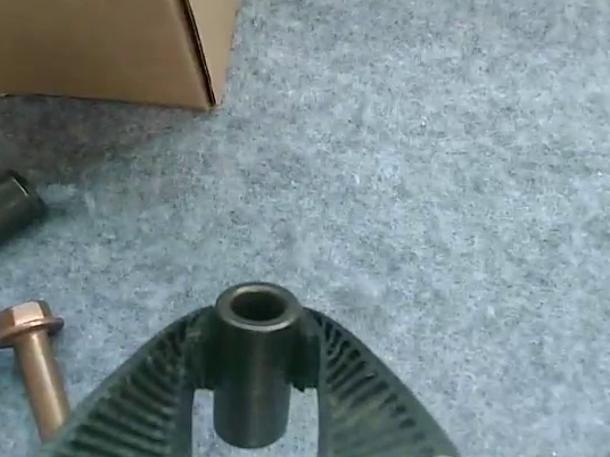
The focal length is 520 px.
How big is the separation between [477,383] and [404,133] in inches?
3.46

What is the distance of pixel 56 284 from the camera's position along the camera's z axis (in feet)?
0.56

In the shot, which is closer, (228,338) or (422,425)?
(422,425)

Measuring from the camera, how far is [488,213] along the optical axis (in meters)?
0.18

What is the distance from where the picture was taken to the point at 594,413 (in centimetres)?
16.0

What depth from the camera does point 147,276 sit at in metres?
0.17

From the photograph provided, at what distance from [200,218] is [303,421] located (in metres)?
0.07

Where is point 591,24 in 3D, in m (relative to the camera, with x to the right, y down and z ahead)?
(0.111, -0.079, 0.202)

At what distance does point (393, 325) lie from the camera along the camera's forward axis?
0.548 feet

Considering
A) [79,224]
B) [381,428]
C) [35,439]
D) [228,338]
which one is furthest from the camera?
[79,224]

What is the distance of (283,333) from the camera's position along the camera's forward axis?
10.9cm

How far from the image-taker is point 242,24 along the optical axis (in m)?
0.20

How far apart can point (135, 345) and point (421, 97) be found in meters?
0.13

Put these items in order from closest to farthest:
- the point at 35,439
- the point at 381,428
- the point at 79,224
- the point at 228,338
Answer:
the point at 381,428 → the point at 228,338 → the point at 35,439 → the point at 79,224

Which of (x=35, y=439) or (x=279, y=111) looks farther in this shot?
(x=279, y=111)

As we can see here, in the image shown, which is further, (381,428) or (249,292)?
(249,292)

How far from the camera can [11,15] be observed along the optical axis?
143 mm

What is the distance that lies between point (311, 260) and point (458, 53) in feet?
0.32

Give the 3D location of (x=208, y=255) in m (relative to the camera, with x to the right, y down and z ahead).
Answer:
(-0.032, 0.009, 0.173)

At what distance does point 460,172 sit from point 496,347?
0.197 ft

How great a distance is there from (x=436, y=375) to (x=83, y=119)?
15.0cm

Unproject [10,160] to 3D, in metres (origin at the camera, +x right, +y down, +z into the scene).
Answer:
(-0.104, -0.024, 0.183)

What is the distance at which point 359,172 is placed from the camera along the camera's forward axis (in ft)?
0.60
